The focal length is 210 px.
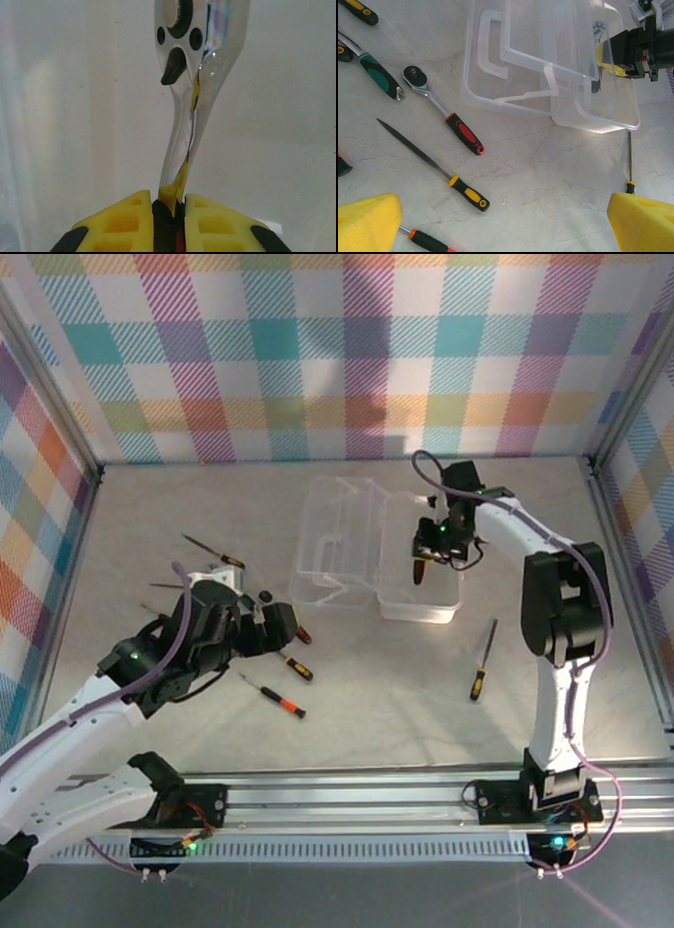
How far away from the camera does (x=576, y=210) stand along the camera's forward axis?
0.34m

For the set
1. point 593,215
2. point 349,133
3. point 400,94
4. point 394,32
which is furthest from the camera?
point 593,215

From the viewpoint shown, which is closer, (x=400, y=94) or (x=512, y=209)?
(x=400, y=94)

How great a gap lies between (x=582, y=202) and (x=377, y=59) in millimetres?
377

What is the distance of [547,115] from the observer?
14.33 inches

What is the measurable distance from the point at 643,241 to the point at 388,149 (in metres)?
0.25

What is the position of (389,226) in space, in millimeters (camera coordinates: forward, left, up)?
(85, 47, -42)

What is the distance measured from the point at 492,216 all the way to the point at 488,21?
0.32m

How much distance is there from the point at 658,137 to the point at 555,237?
0.40m

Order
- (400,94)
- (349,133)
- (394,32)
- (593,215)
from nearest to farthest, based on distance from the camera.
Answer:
(349,133)
(400,94)
(394,32)
(593,215)

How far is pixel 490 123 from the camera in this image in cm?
31.0

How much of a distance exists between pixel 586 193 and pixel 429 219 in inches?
10.30

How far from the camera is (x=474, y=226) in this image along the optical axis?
0.26m

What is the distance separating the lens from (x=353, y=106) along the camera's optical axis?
236 mm

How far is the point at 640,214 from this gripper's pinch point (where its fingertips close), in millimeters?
52

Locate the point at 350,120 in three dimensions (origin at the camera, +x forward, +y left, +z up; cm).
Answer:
(23.1, 17.3, 0.6)

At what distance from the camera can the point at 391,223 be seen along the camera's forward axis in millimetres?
86

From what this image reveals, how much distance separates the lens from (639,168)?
444mm

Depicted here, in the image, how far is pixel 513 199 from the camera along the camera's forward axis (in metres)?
0.30

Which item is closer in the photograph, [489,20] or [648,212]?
[648,212]

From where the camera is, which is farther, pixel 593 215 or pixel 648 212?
pixel 593 215

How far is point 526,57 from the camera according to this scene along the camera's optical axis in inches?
7.97

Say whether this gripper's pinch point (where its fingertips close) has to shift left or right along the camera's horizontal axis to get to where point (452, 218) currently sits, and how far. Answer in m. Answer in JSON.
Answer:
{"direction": "left", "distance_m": 0.064}

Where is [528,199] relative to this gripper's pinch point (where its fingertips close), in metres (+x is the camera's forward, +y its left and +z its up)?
(0.214, -0.038, -0.074)

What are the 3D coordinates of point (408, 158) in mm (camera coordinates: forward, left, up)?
(249, 114, -39)

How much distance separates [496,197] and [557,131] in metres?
0.16

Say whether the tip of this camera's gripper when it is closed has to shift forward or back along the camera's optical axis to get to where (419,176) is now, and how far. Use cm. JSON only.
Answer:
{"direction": "forward", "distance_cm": 15.6}
